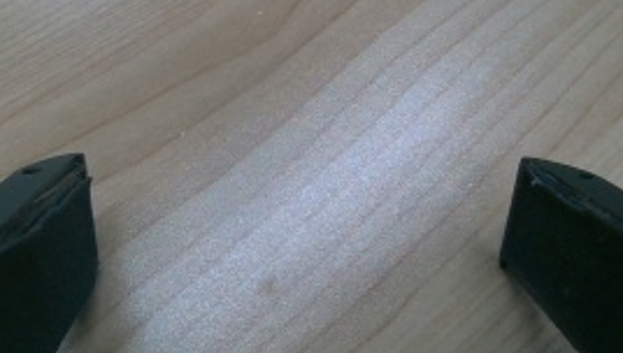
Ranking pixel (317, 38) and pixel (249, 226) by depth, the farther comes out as pixel (317, 38).
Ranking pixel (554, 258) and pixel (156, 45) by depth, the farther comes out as pixel (156, 45).
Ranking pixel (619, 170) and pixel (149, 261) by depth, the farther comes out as pixel (619, 170).
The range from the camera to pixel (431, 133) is 0.118 m.
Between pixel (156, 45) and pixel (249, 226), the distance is 0.053 m.
